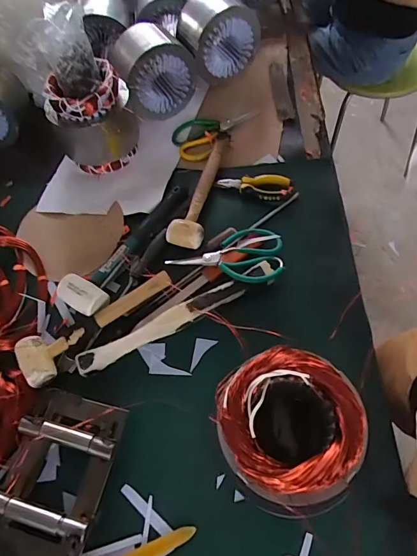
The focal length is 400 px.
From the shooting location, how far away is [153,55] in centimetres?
75.3

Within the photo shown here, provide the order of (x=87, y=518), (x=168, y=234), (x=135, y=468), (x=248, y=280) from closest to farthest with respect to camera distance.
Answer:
(x=87, y=518), (x=135, y=468), (x=248, y=280), (x=168, y=234)

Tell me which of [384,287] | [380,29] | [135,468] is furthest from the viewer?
[384,287]

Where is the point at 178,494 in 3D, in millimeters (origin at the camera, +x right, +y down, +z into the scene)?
(-40, 292, 536)

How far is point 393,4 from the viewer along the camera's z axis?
100.5 cm

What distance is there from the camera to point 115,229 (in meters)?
0.72

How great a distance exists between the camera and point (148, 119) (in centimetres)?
83.4

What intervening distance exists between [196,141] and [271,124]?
6.46 inches

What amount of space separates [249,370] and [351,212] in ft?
4.45

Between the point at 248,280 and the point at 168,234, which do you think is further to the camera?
the point at 168,234

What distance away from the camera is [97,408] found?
55.5 cm

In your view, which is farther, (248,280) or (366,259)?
(366,259)

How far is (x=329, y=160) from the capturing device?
2.480ft

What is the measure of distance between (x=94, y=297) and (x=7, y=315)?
0.16m

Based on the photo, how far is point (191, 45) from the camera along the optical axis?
0.80 metres

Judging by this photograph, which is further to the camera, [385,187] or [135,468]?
[385,187]

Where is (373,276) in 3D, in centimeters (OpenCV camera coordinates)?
(60.6, -0.6, 145.6)

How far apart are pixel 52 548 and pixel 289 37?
3.513 feet

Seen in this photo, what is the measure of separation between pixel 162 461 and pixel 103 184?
0.52 meters

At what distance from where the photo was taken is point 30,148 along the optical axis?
2.892ft

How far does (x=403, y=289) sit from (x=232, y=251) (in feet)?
3.25

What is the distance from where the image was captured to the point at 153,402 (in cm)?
58.6

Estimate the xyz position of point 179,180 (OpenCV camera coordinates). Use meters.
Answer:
(-0.057, -0.191, 0.779)
